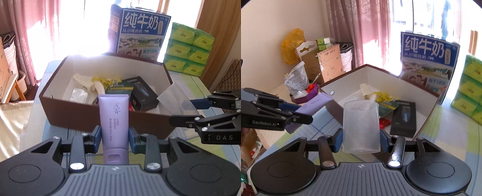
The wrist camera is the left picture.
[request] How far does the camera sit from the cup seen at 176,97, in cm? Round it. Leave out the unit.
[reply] 18
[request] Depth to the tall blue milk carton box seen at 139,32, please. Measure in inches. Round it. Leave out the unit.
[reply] 17
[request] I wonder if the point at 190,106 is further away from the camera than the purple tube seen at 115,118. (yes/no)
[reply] Yes
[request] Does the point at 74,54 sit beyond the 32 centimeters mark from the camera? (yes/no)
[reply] Yes
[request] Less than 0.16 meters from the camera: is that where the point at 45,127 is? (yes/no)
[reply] No
